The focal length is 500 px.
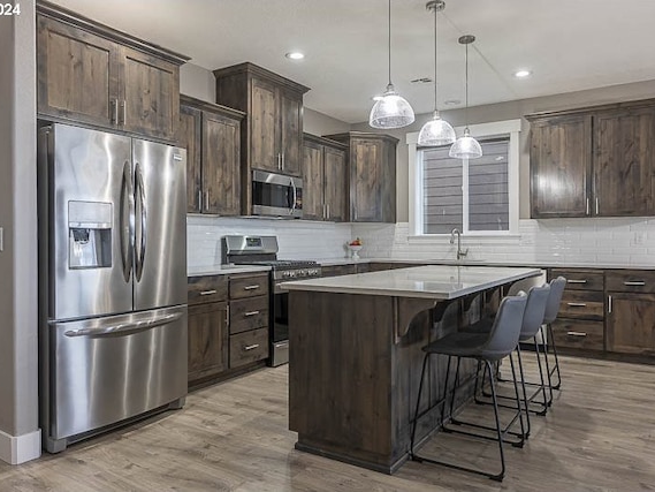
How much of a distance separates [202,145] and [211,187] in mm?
366

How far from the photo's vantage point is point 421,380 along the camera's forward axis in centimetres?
269

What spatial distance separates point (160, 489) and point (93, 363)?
0.91 m

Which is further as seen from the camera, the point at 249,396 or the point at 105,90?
the point at 249,396

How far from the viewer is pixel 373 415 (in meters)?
2.54

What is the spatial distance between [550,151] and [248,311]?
3.62 metres

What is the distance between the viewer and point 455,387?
3.22 metres

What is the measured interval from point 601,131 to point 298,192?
320 cm

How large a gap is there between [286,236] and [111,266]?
2.93 meters

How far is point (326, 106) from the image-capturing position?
626 cm

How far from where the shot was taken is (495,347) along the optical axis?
98.2 inches

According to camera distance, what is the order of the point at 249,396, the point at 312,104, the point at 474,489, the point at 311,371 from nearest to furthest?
the point at 474,489 < the point at 311,371 < the point at 249,396 < the point at 312,104

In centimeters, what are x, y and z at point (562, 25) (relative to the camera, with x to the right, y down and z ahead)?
(181, -170, 383)

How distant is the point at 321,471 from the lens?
2.52m

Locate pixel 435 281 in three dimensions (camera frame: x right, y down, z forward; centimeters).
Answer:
(63, 21, 288)

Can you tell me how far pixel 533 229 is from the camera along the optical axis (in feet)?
19.0

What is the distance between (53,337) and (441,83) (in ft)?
14.1

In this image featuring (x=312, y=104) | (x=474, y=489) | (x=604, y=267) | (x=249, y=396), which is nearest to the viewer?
(x=474, y=489)

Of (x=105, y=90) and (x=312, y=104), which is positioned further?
(x=312, y=104)

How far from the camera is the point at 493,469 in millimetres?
2513

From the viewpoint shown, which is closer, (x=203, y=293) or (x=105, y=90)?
(x=105, y=90)

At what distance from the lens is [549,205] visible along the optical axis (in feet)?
17.7

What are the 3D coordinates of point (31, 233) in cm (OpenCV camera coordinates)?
(-160, -7, 273)
